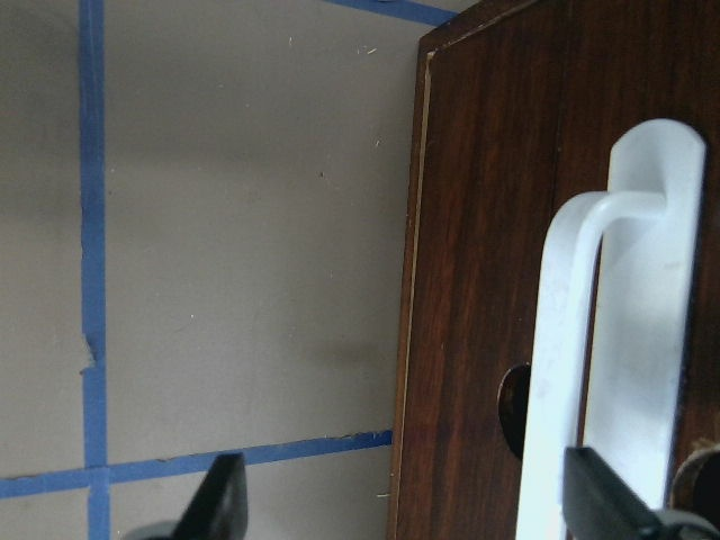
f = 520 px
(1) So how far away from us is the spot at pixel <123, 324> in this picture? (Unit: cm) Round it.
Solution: 25
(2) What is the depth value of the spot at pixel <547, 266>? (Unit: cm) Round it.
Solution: 15
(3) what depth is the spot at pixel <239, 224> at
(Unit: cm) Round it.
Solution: 26
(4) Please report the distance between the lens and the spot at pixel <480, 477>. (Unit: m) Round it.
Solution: 0.23
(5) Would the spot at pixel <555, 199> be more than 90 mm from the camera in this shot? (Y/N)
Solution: Y
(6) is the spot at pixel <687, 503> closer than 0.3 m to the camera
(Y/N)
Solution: Y
